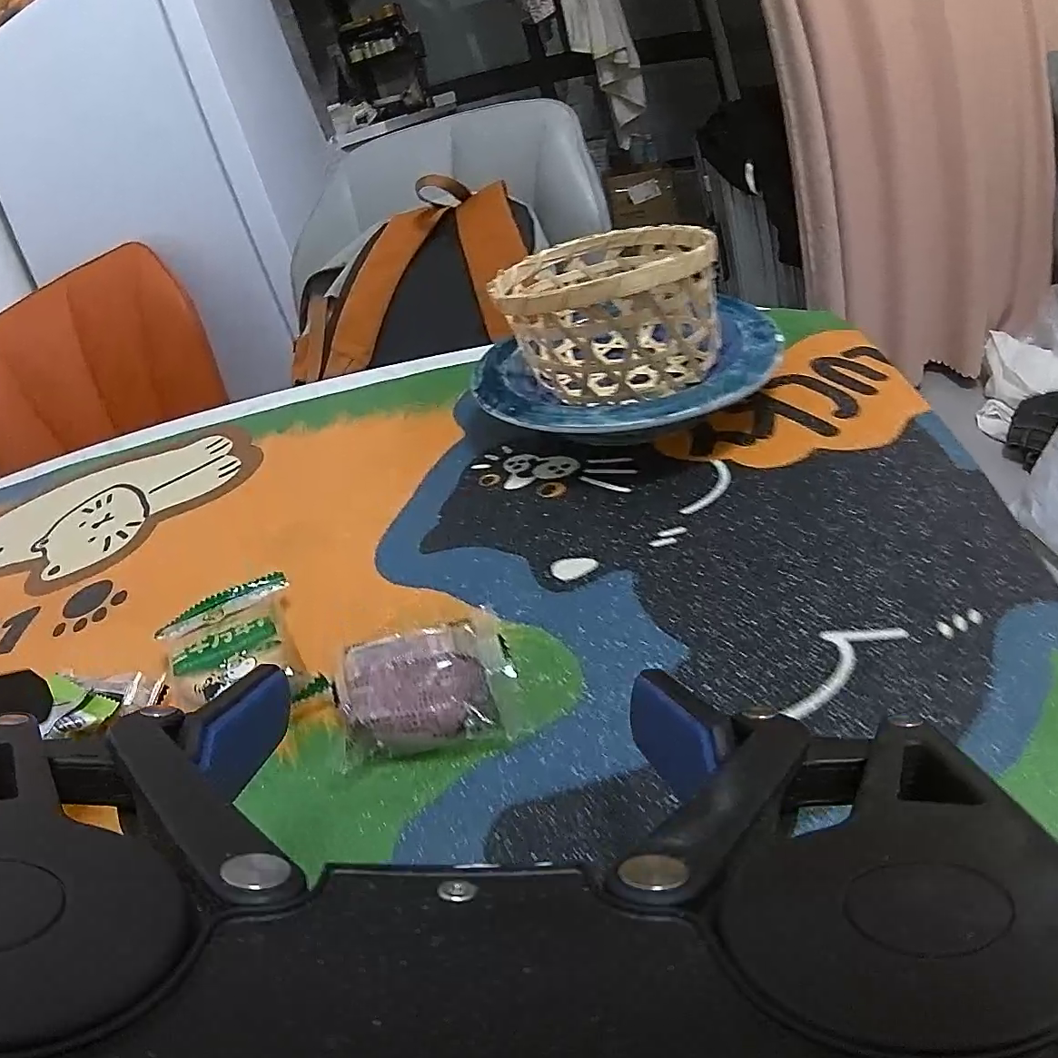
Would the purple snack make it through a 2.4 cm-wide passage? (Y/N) N
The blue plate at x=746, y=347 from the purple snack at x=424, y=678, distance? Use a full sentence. The segment joining the blue plate and the purple snack has a length of 21.8 cm.
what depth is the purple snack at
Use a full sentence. The purple snack lies at roughly 20.2 cm from the camera.
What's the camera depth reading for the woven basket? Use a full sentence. In camera coordinates, the woven basket has a depth of 26.7 cm.
